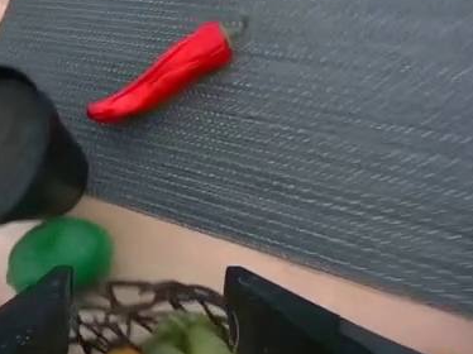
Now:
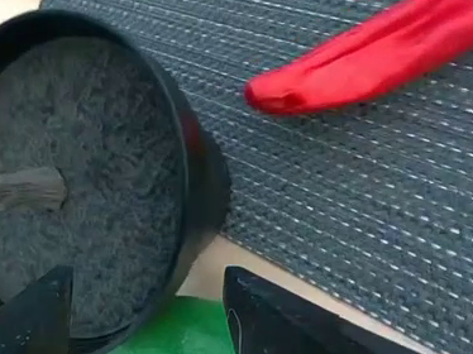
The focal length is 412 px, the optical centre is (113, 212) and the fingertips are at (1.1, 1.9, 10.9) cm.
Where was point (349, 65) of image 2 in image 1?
[131, 96]
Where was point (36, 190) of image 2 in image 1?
out of view
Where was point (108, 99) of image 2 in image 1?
[18, 109]
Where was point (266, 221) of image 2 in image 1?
[108, 182]
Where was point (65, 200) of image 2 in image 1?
out of view
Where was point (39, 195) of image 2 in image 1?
out of view
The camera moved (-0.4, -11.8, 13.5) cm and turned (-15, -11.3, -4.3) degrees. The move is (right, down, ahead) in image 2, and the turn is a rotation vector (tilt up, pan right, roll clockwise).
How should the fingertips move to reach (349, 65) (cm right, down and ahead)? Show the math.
Same point in image 1: (131, 96)
Lens distortion: small
With the camera's turn undone = (131, 96) rotated by (15, 11.3, 4.3) degrees = (237, -34)
Shift in x = 237 - 349 = -112 px
Pixels from centre = 237 - 113 = 124 px
Depth = (focal length · move right - pixels from centre · move ahead) / shift = (412 · (-0.4) - 124 · 13.5) / (-112) = (-164.8 - 1674) / (-112) = -1838.8 / (-112) = 16.4 cm
Right of the camera = (x - centre x) · depth / focal length = (349 - 113) · 16.4 / 412 = 9.4 cm
Down from the camera = (y - centre y) · depth / focal length = (65 - 212) · 16.4 / 412 = -5.9 cm
From the fingertips = (right, down, depth) - fingertips = (9.4, -5.9, 16.4) - (1.1, 1.9, 10.9) = (8.3, -7.8, 5.5) cm
Would closing now pinch that exact spot? no
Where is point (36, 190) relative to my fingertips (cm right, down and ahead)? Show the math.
Same point in image 1: out of view, so can't triangulate
Depth ≈ 15.3 cm
Right of the camera = (x - centre x) · depth / focal length = (36 - 113) · 15.3 / 412 = -2.9 cm
Down from the camera = (y - centre y) · depth / focal length = (190 - 212) · 15.3 / 412 = -0.8 cm
From the fingertips = (right, down, depth) - fingertips = (-2.9, -0.8, 15.3) - (1.1, 1.9, 10.9) = (-4.0, -2.7, 4.4) cm
Would closing now pinch that exact spot? no
